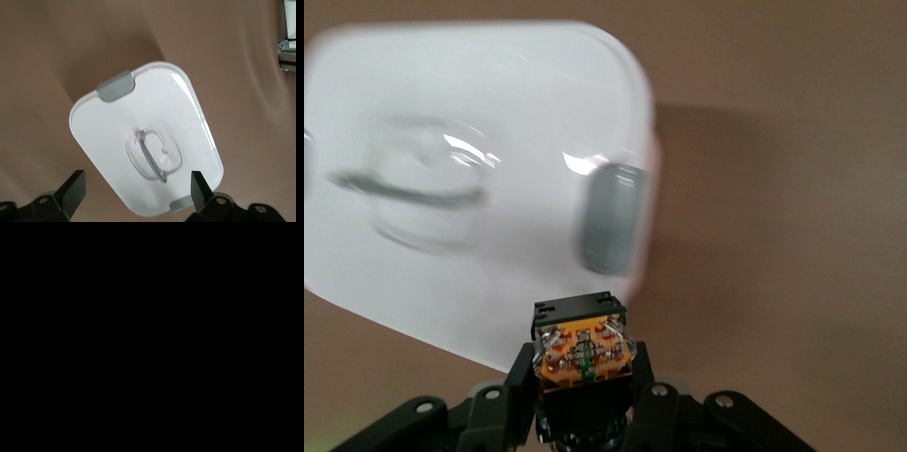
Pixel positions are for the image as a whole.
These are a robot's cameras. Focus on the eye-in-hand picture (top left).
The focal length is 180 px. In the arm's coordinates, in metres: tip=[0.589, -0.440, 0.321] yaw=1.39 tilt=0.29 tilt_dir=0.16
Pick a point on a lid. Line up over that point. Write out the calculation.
Lid: at (115, 139)
Going straight down, the gripper lands at: (133, 113)
Gap right in the image ~ -0.037 m
Gap up in the image ~ -0.052 m
Image right, in the arm's axes = (cos(yaw), sin(yaw)) = (cos(1.39), sin(1.39)) = (0.180, 0.984)
Image up, in the arm's axes = (-sin(yaw), cos(yaw)) = (-0.984, 0.180)
Move = gap right * image right + gap up * image up = -0.037 * (0.180, 0.984) + (-0.052) * (-0.984, 0.180) = (0.045, -0.046) m
Goal = tip + move = (0.589, -0.440) + (0.045, -0.046) = (0.634, -0.486) m
Length of the move = sqrt(0.045**2 + (-0.046)**2) = 0.064 m
Lined up already (within 0.02 m)? 0.064 >= 0.02, so no
